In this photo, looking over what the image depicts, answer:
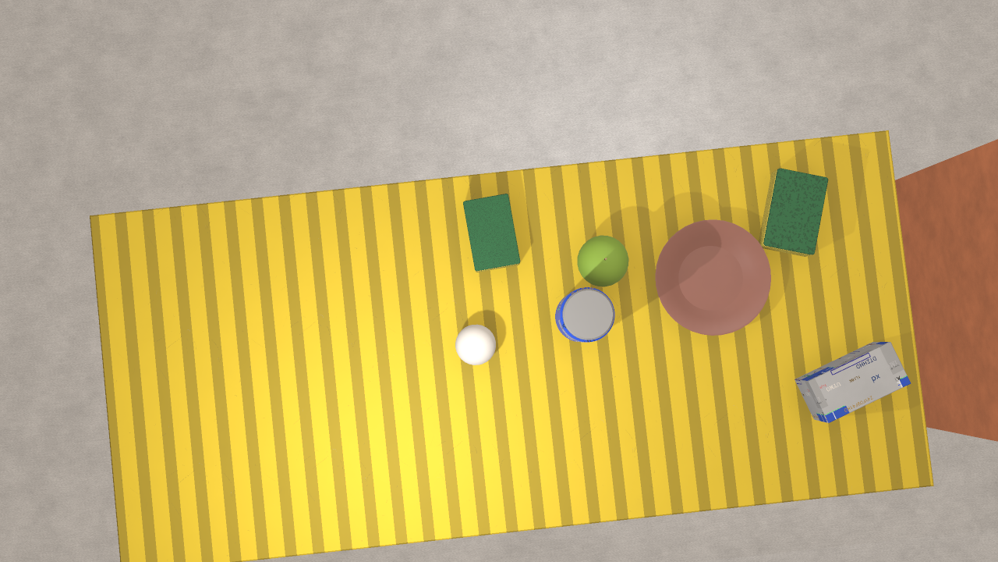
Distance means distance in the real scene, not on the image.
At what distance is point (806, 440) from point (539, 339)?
403 millimetres

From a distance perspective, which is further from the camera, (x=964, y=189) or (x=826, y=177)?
(x=964, y=189)

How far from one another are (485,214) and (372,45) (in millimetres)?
1068

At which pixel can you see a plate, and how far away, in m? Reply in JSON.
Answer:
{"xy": [713, 277], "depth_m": 1.585}

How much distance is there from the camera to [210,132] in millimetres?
2483

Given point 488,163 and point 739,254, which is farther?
point 488,163

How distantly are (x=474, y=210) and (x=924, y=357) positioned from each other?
1.238 meters

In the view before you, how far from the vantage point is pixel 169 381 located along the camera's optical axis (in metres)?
1.579

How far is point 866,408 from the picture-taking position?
5.182 ft

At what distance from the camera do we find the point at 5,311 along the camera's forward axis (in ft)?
8.073

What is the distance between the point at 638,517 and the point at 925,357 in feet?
3.427

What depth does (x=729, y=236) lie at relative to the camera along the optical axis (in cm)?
157.9

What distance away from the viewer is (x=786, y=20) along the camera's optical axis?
98.43 inches

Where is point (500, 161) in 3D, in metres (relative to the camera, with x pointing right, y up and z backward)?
(0.003, 0.265, -2.481)

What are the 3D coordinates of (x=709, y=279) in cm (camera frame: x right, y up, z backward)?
(29.9, 0.3, -158.5)

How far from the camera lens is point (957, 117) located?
2.490m

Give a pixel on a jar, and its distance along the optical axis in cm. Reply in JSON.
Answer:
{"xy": [585, 314], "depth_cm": 144.2}

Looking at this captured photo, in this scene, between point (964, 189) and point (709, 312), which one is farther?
point (964, 189)

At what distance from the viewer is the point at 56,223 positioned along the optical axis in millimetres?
2471
